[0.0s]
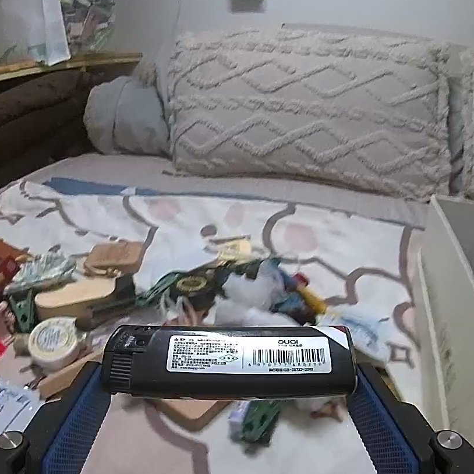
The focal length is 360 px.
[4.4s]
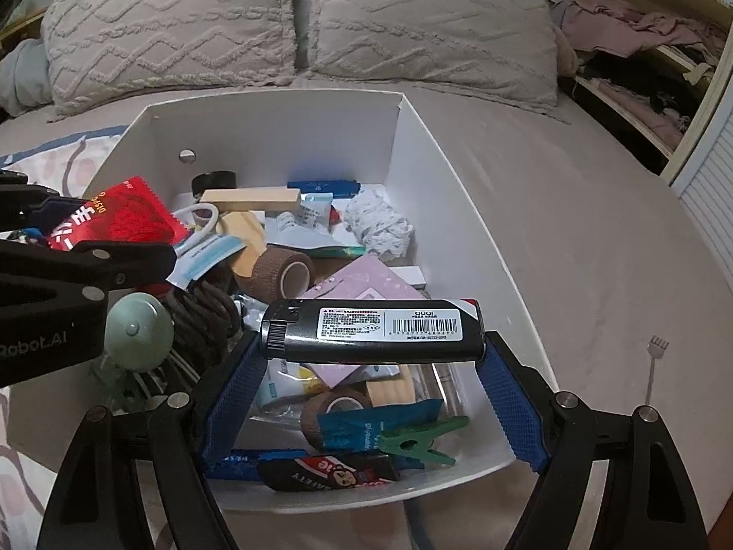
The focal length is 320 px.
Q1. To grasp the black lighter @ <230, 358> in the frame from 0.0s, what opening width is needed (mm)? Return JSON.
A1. {"estimate_mm": 23}

